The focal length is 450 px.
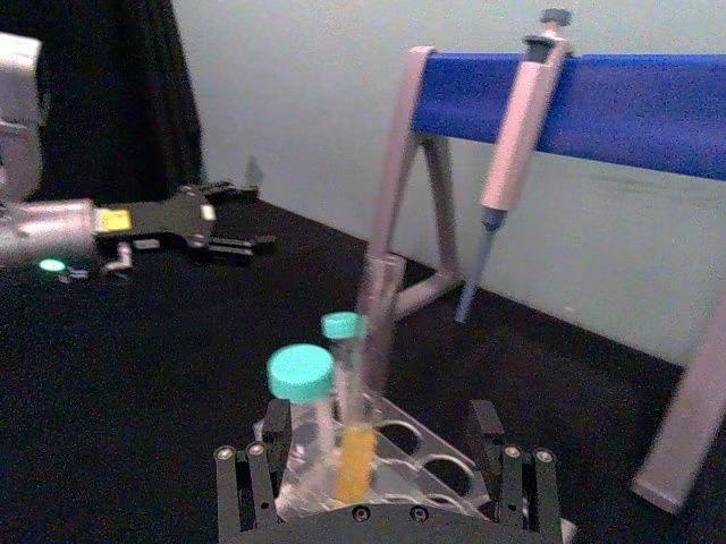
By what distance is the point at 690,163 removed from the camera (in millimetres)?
265

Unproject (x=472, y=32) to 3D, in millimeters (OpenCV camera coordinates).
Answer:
(119, -254, 469)

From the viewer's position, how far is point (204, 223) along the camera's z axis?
40.1 centimetres

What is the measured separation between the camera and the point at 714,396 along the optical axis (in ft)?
0.86

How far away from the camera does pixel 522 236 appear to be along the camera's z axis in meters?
0.50

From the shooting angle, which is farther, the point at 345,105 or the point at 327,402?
the point at 345,105

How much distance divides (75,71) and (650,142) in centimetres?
94.7

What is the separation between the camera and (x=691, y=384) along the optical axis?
270mm

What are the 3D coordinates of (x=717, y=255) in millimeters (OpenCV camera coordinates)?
(305, -14, 378)

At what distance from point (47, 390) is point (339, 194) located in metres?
0.47

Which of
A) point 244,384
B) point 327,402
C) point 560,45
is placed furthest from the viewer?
point 244,384

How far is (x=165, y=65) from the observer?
2.930 ft

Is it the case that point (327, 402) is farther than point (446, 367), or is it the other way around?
point (446, 367)

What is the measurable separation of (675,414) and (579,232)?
0.725 ft

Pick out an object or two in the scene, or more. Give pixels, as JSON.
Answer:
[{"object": "test tube", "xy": [371, 340]}]

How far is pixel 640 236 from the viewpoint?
16.35 inches

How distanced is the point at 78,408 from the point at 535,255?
0.47 meters

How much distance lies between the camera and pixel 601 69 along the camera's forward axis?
0.969 ft
